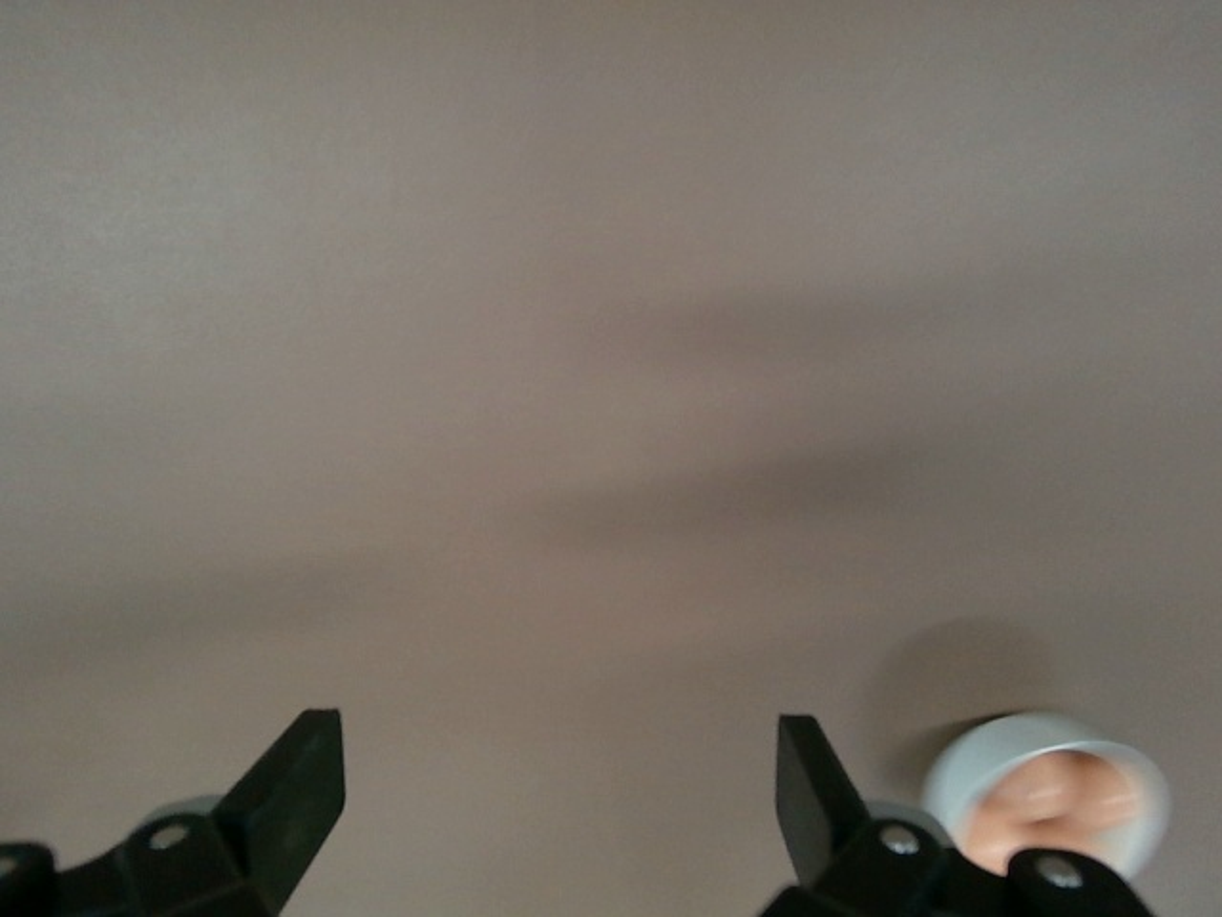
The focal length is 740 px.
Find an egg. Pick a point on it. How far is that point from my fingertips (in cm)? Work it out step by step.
Where the fingertips would meet: pixel (567, 730), depth ≈ 16.4 cm
Egg: pixel (1041, 788), depth ≈ 39.8 cm
Ahead = object depth - fingertip depth = 39.8 - 16.4 = 23.4 cm
Right of the fingertips ≈ 24.2 cm
Down from the fingertips ≈ 11.8 cm
Total distance = √(ahead² + right² + down²) = √(23.4² + 24.2² + 11.8²) = 35.7 cm
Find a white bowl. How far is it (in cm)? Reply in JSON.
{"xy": [986, 753], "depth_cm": 41.6}
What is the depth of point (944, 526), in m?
0.404
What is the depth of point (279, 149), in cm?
32.2
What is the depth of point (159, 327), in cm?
33.7
